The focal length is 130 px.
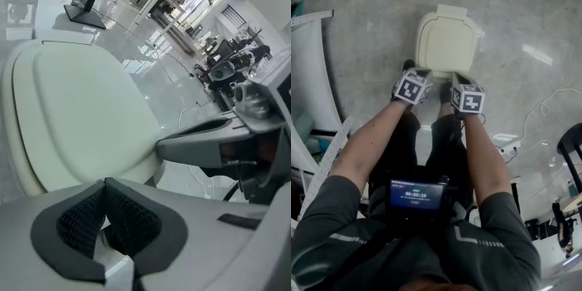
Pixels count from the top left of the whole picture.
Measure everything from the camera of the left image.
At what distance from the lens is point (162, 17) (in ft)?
9.86

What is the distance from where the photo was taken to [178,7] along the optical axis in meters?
1.51

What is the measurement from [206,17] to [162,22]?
2.38 m

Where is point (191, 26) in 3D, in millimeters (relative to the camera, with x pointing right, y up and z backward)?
(2216, 4593, -4000)

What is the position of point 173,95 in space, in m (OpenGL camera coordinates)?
(0.290, 0.478, -1.232)

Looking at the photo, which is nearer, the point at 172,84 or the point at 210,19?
the point at 172,84

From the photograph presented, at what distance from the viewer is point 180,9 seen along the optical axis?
1.55 meters

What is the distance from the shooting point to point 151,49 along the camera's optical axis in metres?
1.38

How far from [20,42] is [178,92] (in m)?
1.44

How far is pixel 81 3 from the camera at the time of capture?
0.69 metres

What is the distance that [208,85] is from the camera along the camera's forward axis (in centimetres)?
230.6

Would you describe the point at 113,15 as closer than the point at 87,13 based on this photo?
No

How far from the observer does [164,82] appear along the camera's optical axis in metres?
1.23

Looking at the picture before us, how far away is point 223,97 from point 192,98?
1.12 metres

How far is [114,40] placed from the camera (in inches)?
35.99

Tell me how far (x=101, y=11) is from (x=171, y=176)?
1.95m

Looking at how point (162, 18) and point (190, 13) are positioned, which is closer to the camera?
point (162, 18)
